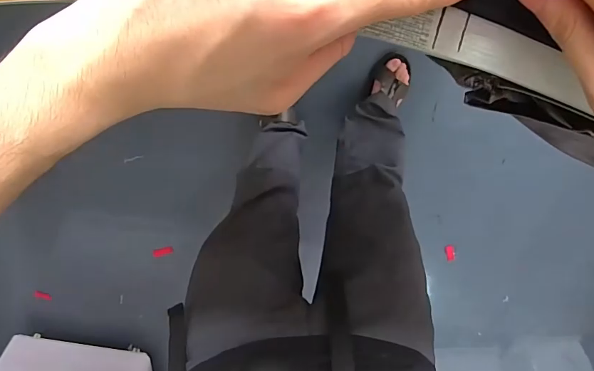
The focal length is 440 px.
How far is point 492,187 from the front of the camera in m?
1.292

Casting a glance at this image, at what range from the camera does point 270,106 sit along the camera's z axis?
0.163 m

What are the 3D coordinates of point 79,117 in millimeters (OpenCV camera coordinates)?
(-78, -27, 144)

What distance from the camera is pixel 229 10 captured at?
4.96 inches

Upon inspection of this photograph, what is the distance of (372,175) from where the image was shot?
2.446 ft

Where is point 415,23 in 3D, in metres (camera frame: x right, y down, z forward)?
(0.052, -0.073, 0.181)

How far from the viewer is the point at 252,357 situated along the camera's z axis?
0.426m

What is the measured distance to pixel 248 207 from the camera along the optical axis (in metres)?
0.667

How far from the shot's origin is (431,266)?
139.9cm

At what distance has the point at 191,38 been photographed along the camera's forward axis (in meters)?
0.133

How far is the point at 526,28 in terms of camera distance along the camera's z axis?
16.9 cm
